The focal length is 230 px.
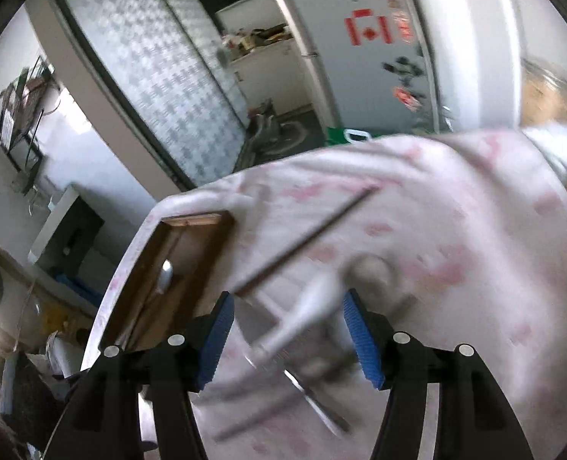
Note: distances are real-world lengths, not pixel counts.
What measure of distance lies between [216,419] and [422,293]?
23.2cm

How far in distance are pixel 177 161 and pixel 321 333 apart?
102.5 cm

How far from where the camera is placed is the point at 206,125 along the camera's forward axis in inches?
49.08

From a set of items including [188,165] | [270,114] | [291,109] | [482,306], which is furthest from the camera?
[291,109]

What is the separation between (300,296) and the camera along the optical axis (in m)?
0.23

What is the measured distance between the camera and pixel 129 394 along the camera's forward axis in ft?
0.16

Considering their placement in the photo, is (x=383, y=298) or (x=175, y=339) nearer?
(x=175, y=339)

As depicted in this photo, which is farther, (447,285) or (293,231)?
(293,231)

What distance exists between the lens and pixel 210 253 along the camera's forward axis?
0.990 feet

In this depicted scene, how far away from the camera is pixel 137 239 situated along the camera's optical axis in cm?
48.5

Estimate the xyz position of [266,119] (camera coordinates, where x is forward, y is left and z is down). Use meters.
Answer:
(1.635, 0.136, -0.846)

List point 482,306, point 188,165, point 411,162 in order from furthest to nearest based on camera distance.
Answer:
point 188,165, point 411,162, point 482,306

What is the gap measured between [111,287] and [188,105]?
43.33 inches

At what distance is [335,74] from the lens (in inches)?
24.44

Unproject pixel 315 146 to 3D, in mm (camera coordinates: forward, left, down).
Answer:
(1491, -210, -563)

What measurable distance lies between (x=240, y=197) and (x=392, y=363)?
34.2cm

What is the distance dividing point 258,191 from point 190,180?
80.4cm

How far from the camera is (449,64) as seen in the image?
45.1 centimetres

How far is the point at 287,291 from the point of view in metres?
0.24

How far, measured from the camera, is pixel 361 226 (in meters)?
0.25

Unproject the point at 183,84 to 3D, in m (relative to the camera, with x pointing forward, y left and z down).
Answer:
(1.072, 0.583, -0.849)

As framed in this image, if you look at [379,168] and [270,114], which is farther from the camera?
[270,114]

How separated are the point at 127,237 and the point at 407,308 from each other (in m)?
1.18
